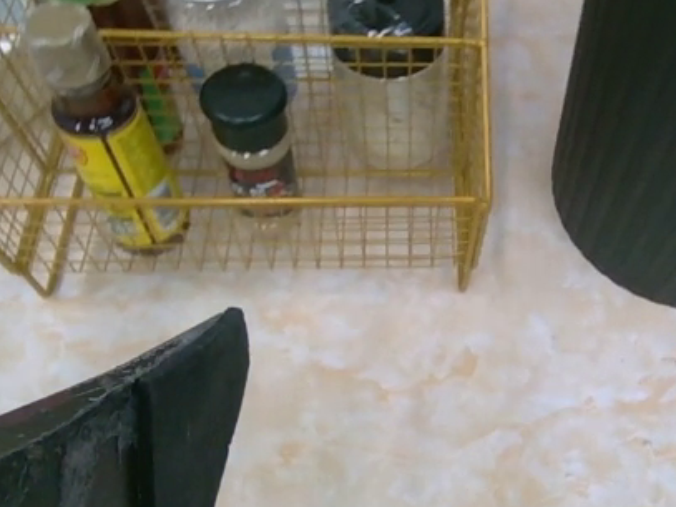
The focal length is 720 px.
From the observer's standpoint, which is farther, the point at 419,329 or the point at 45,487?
the point at 419,329

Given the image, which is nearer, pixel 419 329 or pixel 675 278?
pixel 675 278

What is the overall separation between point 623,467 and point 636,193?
0.524 feet

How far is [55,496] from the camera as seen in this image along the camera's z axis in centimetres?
8.9

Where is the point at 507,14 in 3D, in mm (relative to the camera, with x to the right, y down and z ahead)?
(138, -196, 567)

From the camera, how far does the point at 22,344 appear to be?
0.462 meters

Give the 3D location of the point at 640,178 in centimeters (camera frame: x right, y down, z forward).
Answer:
(15.5, -3.8, 34.8)

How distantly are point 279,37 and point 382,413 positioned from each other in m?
0.215

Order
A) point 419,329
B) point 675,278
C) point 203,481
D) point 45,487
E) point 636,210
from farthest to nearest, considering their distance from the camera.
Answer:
point 419,329 → point 675,278 → point 636,210 → point 203,481 → point 45,487

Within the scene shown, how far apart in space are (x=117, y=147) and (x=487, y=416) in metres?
0.245

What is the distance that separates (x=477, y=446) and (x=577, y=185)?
166mm

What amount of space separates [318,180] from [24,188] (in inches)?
7.53

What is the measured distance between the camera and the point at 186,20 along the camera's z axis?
36.1 cm

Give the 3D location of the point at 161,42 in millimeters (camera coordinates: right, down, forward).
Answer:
(-83, -102, 366)

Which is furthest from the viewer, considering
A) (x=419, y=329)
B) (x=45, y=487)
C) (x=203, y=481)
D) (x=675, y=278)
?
(x=419, y=329)

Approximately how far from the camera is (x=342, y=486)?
1.335 ft

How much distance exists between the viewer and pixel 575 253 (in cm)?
46.1

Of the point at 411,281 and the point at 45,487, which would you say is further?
the point at 411,281

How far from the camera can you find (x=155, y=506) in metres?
0.114

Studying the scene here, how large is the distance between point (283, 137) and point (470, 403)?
187 millimetres

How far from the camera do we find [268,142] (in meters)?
0.367

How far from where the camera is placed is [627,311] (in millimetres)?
439

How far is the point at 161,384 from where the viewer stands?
0.116 meters
